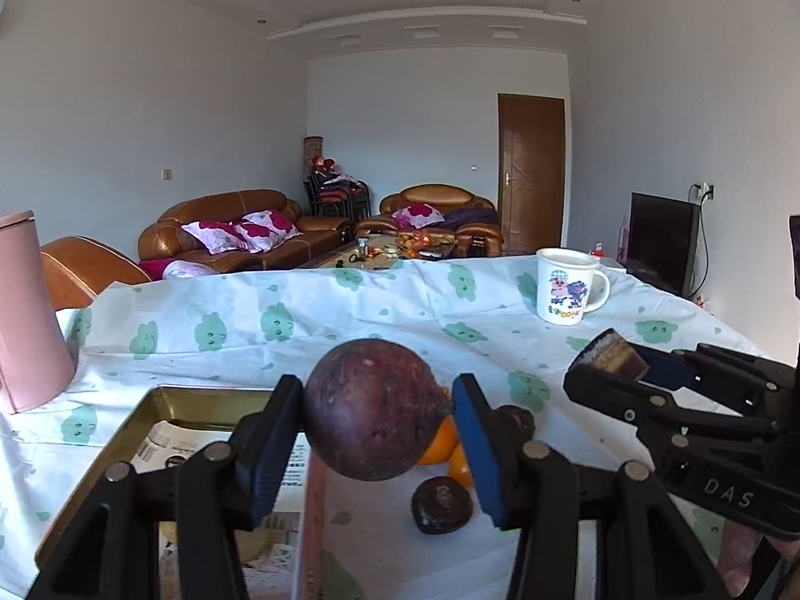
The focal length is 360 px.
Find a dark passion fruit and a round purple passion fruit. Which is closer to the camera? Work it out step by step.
Dark passion fruit: pixel (441, 505), depth ≈ 18.2 cm
Round purple passion fruit: pixel (373, 406), depth ≈ 10.0 cm
Compare the depths: 10.0 < 18.2
Answer: round purple passion fruit
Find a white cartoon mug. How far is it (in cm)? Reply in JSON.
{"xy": [565, 293], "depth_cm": 45.7}
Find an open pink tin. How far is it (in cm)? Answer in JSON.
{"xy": [196, 401], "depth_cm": 26.2}
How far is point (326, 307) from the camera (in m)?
0.49
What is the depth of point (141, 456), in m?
0.21
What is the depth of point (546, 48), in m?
3.41
